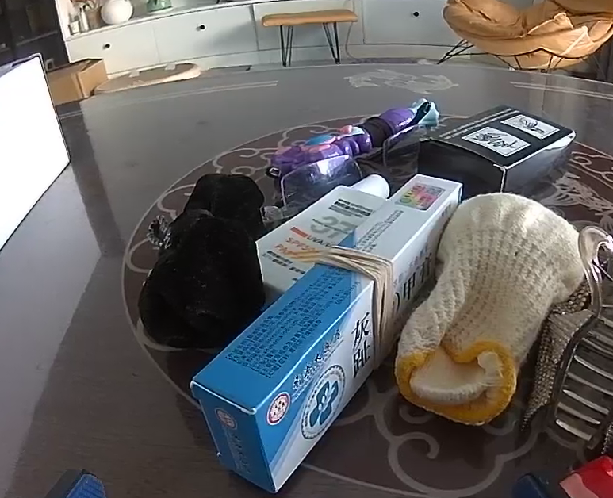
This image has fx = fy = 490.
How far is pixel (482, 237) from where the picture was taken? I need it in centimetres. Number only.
19.8
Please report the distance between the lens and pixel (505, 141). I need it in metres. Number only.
0.297
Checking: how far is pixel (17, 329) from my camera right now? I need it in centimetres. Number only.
23.3
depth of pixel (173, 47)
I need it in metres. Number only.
2.754
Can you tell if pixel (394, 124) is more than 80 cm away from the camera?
no
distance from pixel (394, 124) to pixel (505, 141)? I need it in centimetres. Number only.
8.5
